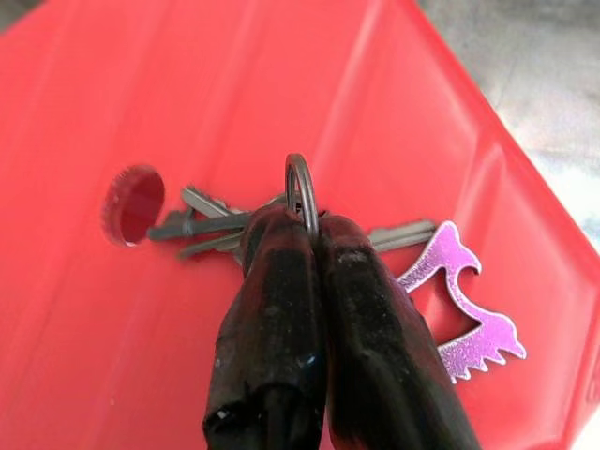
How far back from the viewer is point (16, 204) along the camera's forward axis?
0.561 feet

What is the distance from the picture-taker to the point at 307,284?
0.061 m

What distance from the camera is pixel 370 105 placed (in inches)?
5.16

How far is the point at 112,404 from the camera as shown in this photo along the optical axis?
0.445 feet

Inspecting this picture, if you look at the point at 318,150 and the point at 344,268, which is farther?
the point at 318,150

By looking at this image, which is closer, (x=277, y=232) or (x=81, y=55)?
(x=277, y=232)

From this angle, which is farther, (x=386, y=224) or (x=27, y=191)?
(x=27, y=191)

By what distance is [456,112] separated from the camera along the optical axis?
12.3cm

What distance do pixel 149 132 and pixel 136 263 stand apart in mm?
54

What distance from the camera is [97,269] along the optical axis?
0.486ft

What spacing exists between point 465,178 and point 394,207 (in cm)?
2.4

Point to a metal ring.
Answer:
[303, 187]

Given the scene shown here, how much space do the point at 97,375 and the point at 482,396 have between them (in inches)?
5.10

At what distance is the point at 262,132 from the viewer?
140 millimetres

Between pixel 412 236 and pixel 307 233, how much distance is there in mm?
48

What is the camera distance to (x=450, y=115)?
0.404 ft

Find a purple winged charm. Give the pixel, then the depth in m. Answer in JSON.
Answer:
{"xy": [470, 327], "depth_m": 0.107}

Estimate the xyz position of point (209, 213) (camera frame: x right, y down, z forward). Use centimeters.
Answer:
(-2.9, -0.2, 13.3)

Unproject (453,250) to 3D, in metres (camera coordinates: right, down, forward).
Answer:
(0.049, 0.010, 0.112)
